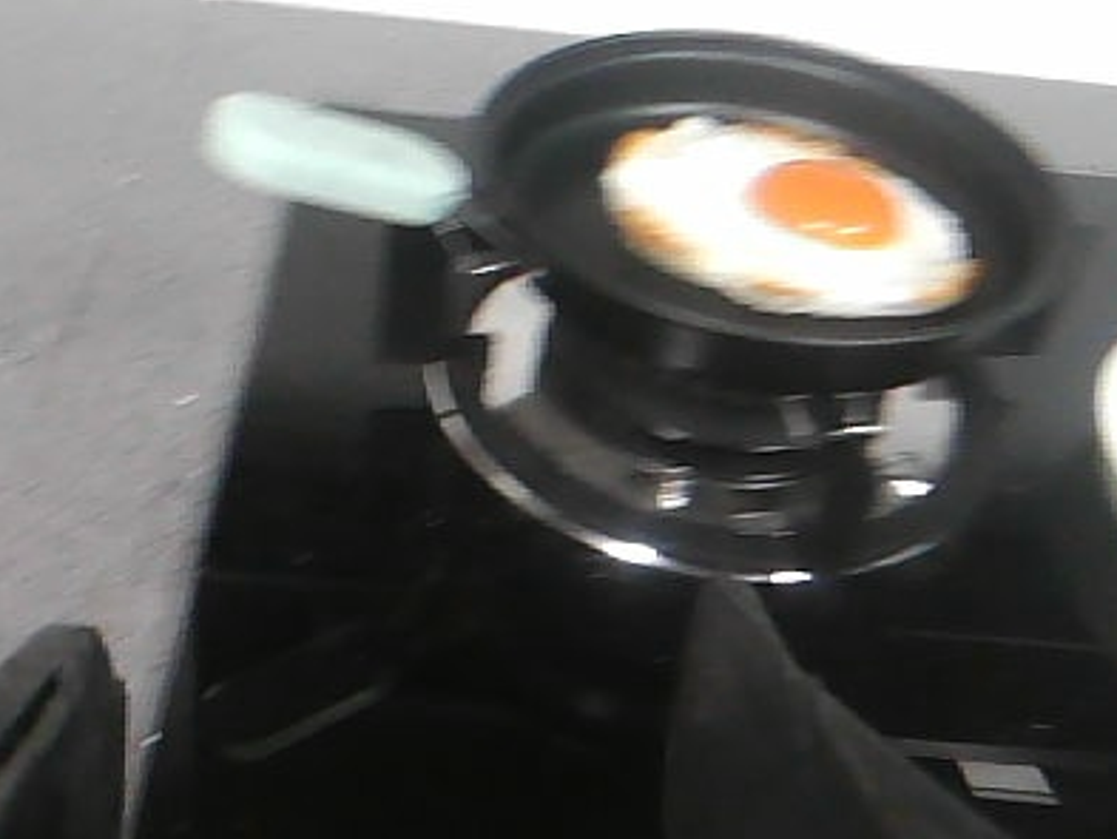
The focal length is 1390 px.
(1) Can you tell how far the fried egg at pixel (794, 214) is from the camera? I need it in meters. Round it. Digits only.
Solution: 0.40
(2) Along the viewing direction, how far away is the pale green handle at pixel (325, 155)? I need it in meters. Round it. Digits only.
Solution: 0.32
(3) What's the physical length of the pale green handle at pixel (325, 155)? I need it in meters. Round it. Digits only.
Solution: 0.07
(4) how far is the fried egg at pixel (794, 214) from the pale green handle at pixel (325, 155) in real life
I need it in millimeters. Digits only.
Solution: 147
